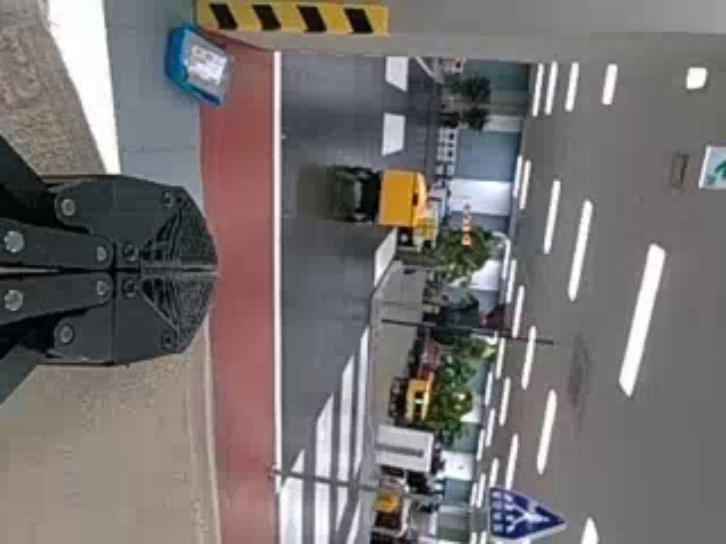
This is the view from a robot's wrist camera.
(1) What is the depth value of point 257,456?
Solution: 129.2 inches.
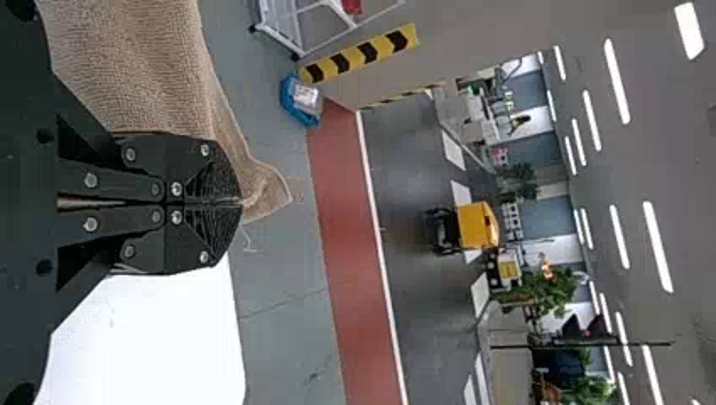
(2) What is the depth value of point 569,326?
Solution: 218.2 inches.
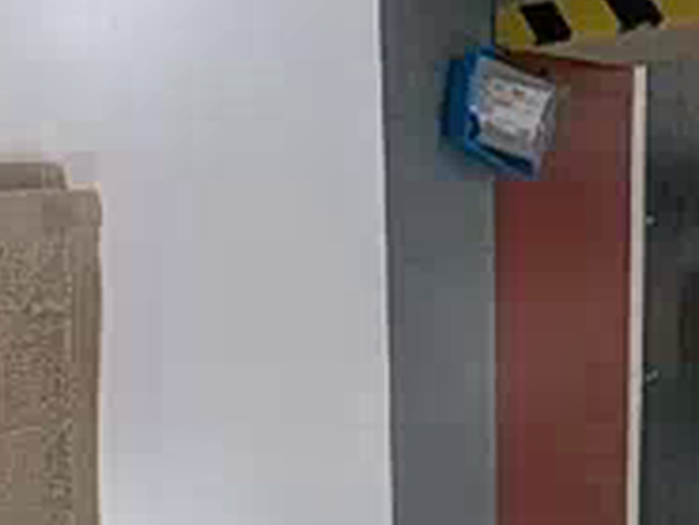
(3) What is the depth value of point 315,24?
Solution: 13.7 inches.
